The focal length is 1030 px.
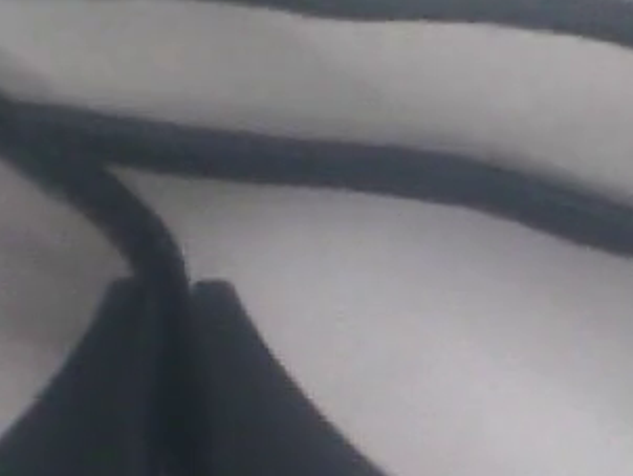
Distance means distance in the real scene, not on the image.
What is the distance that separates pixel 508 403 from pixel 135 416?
0.086 m

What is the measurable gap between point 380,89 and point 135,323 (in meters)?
0.052

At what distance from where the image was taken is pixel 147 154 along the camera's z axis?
0.434 ft

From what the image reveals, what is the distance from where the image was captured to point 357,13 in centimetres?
13.4

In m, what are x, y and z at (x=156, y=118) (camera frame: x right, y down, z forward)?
(-0.021, -0.015, 0.131)

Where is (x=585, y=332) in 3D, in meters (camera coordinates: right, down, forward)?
(0.038, 0.013, 0.160)

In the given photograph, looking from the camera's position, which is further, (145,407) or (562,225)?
(562,225)

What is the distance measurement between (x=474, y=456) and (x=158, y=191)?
0.063m

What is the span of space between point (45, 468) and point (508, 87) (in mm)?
89

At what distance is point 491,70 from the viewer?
0.142 meters

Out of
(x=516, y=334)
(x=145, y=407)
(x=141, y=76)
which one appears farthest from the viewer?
(x=516, y=334)

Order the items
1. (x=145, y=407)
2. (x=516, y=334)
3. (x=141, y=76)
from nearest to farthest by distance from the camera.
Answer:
1. (x=145, y=407)
2. (x=141, y=76)
3. (x=516, y=334)

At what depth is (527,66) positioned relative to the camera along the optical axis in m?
0.143

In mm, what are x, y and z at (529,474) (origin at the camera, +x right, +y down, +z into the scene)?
(31, 34, 165)

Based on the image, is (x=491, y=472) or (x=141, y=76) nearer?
(x=141, y=76)

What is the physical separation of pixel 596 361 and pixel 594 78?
4.3 centimetres

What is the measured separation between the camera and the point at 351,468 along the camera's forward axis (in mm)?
81

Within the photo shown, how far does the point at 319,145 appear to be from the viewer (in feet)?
0.456

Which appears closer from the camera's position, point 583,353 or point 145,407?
point 145,407

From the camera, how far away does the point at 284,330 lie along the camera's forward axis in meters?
0.146

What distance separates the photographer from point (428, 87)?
140 mm

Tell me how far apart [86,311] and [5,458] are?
0.197 feet

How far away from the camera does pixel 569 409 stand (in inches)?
6.43
